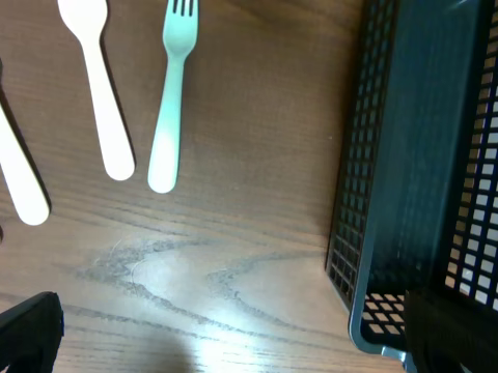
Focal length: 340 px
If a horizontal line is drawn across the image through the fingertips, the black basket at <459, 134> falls above it.
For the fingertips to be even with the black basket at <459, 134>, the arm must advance 21.2 cm.
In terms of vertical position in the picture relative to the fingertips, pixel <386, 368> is further down.
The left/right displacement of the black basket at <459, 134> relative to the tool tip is 18.8 cm right.
